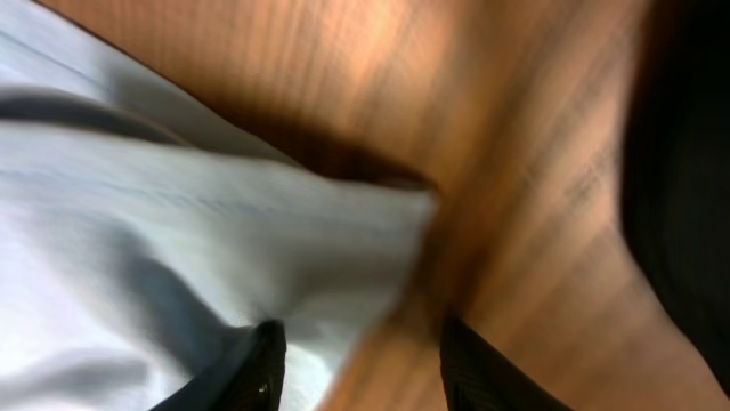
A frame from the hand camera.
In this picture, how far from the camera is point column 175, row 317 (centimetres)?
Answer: 11.2 cm from the camera.
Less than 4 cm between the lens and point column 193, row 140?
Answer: No
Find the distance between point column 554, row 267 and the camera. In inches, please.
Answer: 3.1 in or so.
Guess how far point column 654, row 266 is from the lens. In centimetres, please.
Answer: About 7.0 cm.
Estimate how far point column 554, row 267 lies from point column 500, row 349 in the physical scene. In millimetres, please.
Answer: About 29 mm, straight-line.
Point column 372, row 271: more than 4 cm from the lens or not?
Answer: Yes
